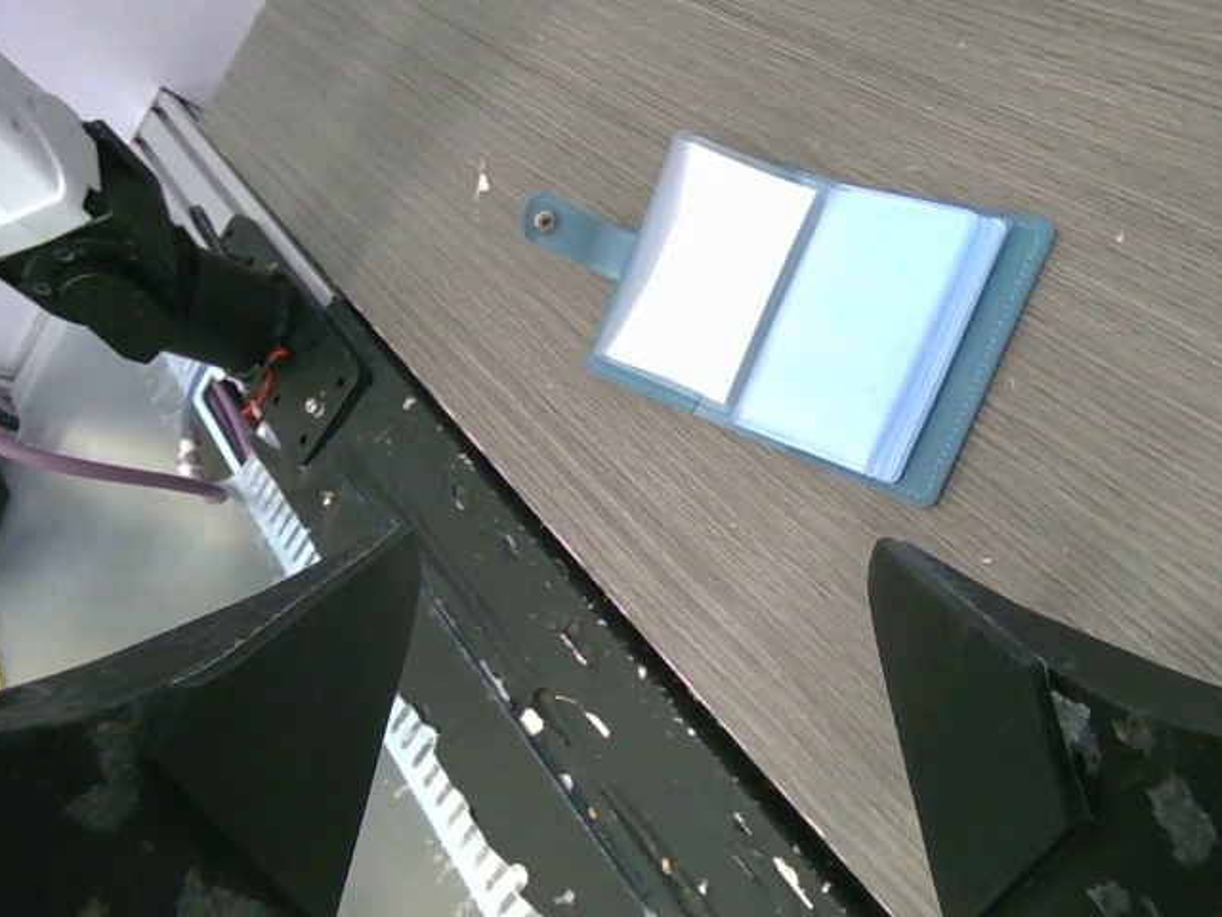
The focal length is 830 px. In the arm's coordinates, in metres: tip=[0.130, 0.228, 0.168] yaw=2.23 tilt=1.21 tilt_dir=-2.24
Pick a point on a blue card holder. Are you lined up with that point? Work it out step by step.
Blue card holder: pixel (566, 228)
Going straight down, the gripper lands at: (896, 614)
Gap right in the picture ≈ -0.115 m
Gap up in the picture ≈ 0.160 m
Picture right, in the arm's axes = (cos(yaw), sin(yaw)) = (cos(2.23), sin(2.23)) = (-0.612, 0.790)
Picture up, in the arm's axes = (-sin(yaw), cos(yaw)) = (-0.790, -0.612)
Move = gap right * picture right + gap up * picture up = -0.115 * (-0.612, 0.790) + 0.160 * (-0.790, -0.612) = (-0.056, -0.189) m
New position = tip + move = (0.130, 0.228) + (-0.056, -0.189) = (0.074, 0.039) m
Distance to move = sqrt((-0.056)^2 + (-0.189)^2) = 0.197 m
Lined up (within 0.02 m)? 0.197 >= 0.02, so no
